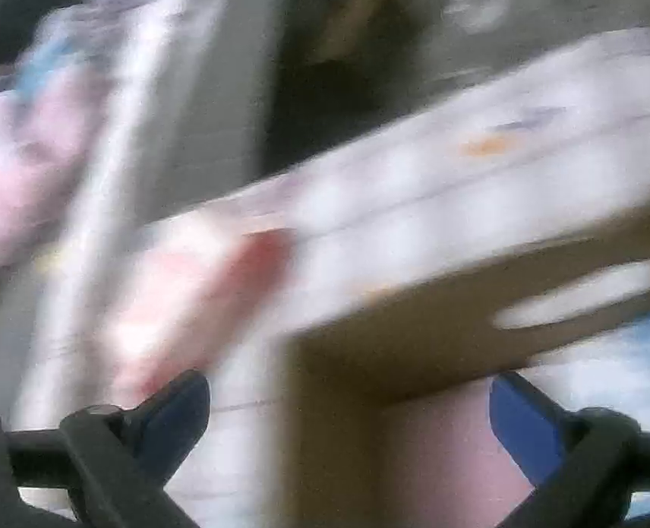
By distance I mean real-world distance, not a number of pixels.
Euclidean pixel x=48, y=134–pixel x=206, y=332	66 cm.
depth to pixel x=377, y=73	126 cm.
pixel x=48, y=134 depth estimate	90 cm.
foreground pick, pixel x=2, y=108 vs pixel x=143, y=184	Pixel x=143, y=184.
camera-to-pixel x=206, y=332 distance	45 cm.
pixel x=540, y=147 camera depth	35 cm.
